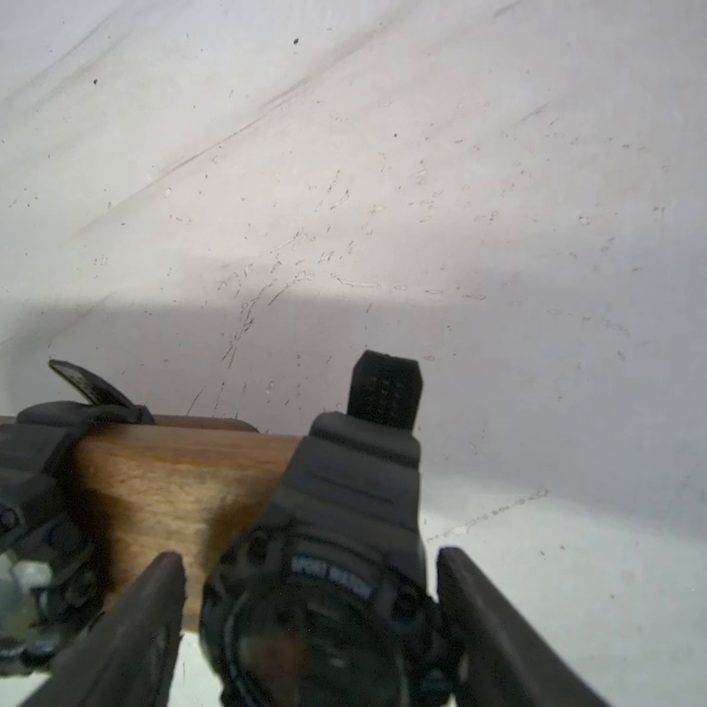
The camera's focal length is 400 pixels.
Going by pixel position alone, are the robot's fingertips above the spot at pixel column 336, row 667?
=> yes
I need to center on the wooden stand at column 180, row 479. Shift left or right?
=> left
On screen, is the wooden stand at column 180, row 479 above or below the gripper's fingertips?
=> above
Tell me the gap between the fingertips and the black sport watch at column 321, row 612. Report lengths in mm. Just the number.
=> 27
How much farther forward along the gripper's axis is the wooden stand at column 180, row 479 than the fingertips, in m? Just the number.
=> 0.013
